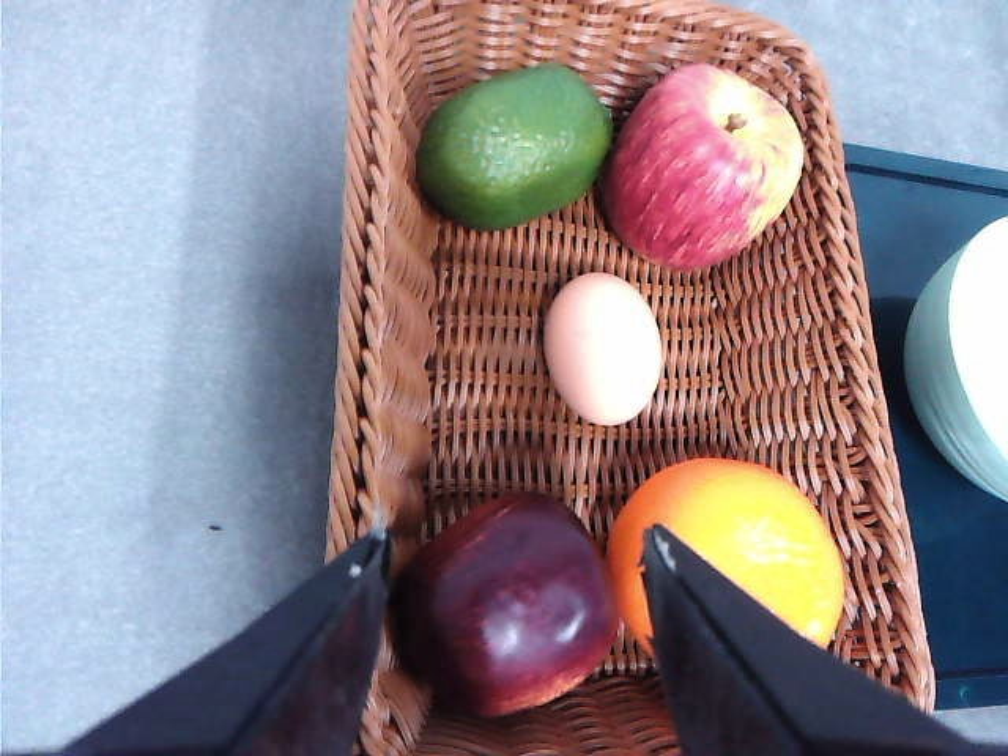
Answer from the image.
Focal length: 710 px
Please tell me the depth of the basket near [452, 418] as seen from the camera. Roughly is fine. 275 mm
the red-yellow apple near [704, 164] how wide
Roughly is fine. 67 mm
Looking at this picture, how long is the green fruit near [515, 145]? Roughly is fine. 77 mm
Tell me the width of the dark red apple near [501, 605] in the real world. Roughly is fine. 65 mm
